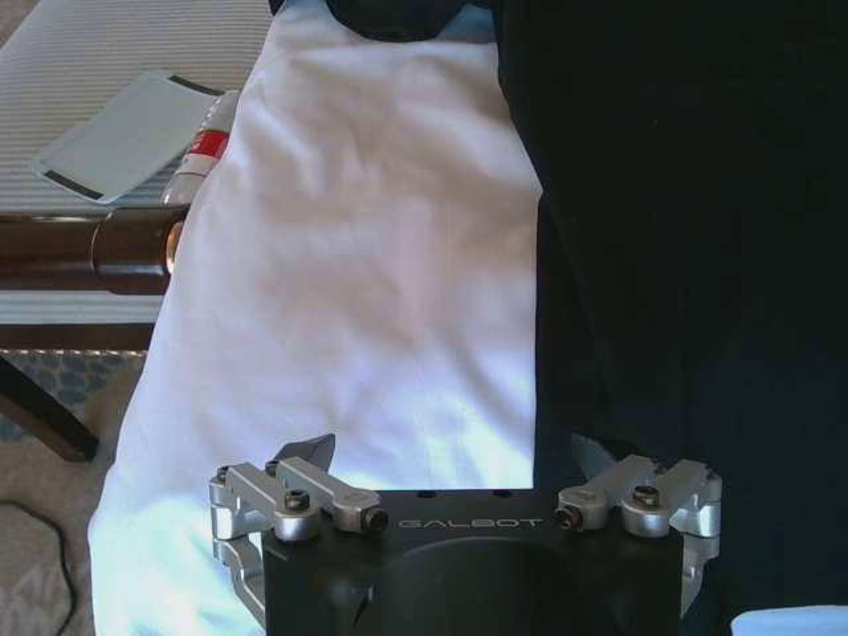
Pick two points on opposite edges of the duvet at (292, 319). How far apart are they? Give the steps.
Actual size ≈ 19.4 cm
Opposite edges: (159, 317), (534, 324)
Apparent size = √((534 − 159)² + (324 − 317)²) = 375 px
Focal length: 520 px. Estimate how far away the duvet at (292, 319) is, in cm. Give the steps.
Depth = focal length × actual size ÷ apparent size = 520 × 19.4 ÷ 375 = 26.9 cm
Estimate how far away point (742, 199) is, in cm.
25.5
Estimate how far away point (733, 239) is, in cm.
24.8
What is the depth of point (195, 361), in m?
0.250
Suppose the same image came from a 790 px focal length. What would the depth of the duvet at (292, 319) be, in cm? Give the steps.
Depth = focal length × actual size ÷ apparent size = 790 × 19.4 ÷ 375 = 40.9 cm
